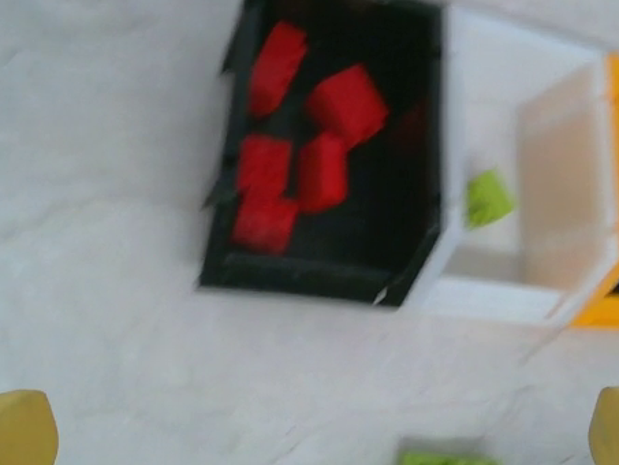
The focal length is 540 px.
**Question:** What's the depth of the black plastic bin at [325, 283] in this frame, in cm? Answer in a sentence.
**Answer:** The distance between the lens and the black plastic bin at [325, 283] is 30.0 centimetres.

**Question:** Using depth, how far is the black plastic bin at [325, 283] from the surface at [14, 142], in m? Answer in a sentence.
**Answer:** The black plastic bin at [325, 283] and the surface at [14, 142] are 0.191 metres apart.

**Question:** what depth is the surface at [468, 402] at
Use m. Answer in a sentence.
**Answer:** Looking through the camera, the surface at [468, 402] is about 0.355 metres away.

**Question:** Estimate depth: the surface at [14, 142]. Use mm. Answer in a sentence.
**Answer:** The surface at [14, 142] appears at a camera distance of 300 millimetres.

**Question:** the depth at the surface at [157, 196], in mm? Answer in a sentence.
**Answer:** In this image, the depth of the surface at [157, 196] is roughly 319 millimetres.

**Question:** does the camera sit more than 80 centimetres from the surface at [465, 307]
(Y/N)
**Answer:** N

